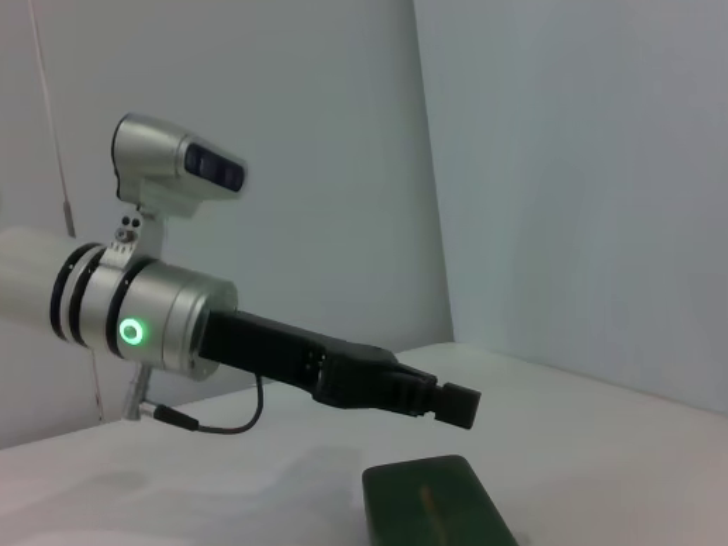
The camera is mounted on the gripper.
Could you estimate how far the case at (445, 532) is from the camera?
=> 432 mm
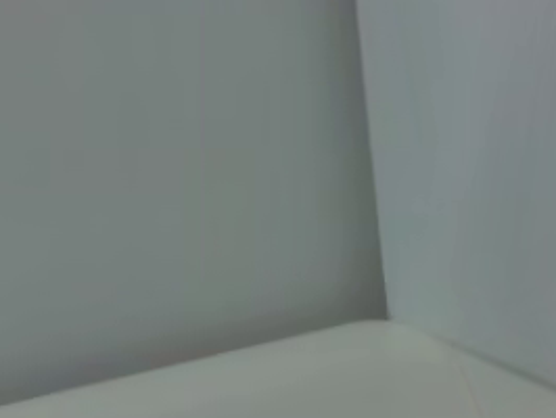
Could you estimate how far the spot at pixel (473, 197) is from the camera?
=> 780 mm
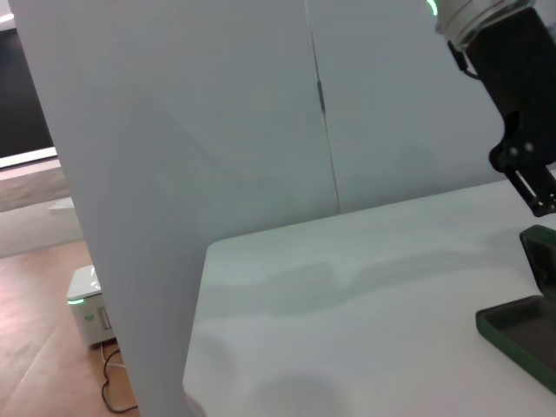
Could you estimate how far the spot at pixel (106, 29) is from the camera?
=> 737 mm
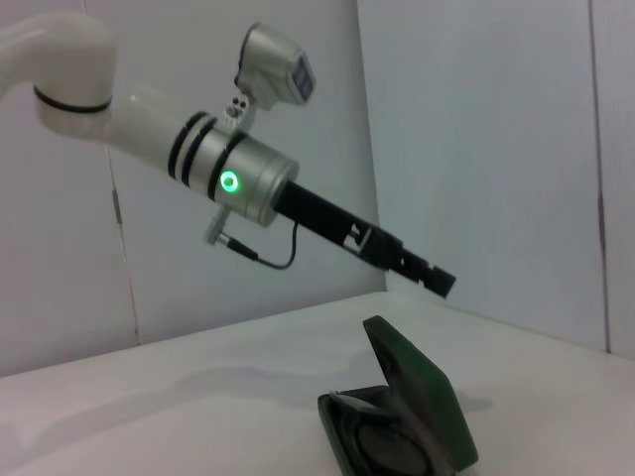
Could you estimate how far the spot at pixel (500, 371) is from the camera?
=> 605 mm
